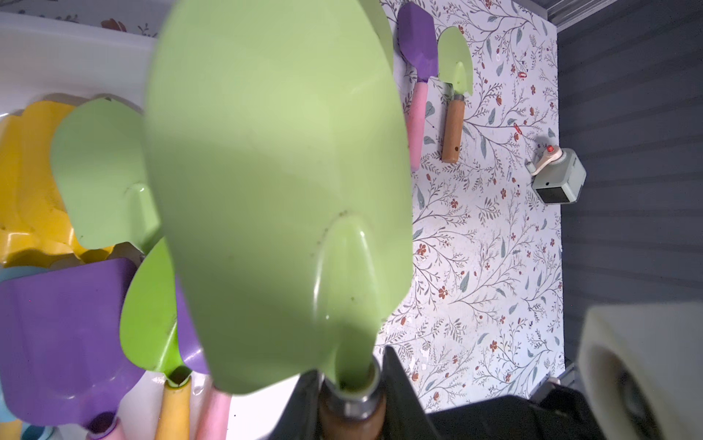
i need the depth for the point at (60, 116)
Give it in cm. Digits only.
15.6
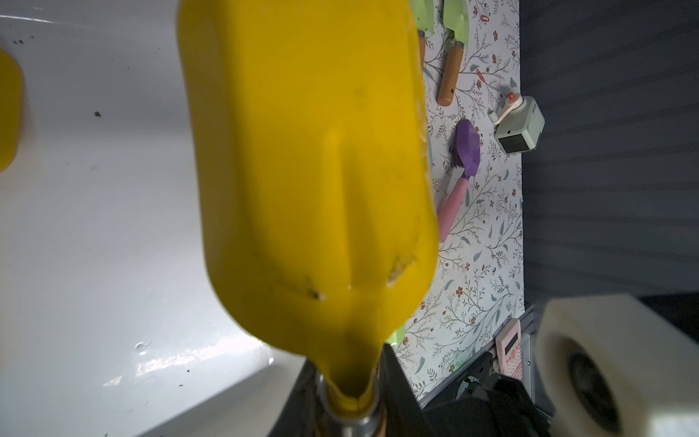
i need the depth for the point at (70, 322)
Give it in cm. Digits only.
17.0
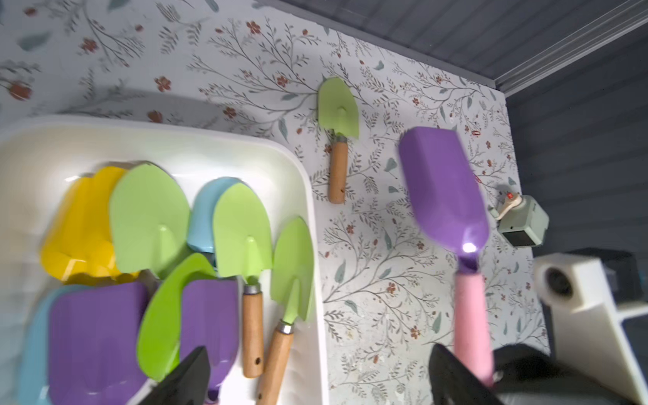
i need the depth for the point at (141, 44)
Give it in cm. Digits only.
28.6
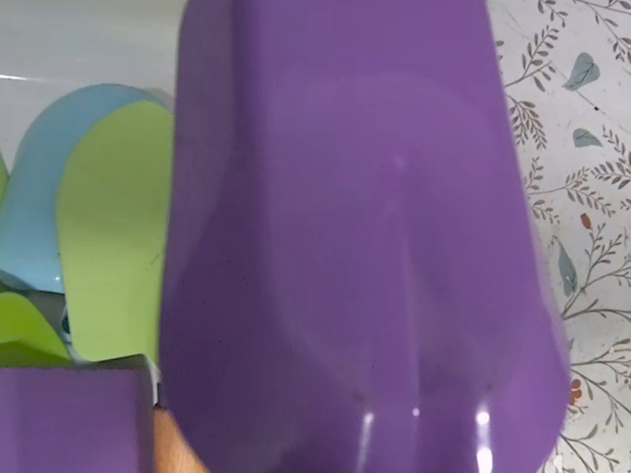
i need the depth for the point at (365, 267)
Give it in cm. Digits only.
7.2
